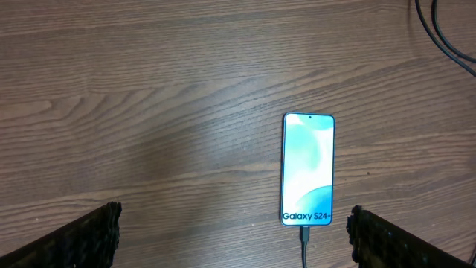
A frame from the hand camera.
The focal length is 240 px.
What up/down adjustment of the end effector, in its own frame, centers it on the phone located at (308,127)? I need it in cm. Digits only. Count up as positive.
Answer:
-6.9
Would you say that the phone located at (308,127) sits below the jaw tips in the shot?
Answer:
no
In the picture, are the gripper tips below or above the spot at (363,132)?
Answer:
below
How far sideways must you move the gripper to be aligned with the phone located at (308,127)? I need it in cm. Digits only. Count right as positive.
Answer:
+9.8
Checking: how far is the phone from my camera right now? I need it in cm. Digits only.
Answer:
34.0
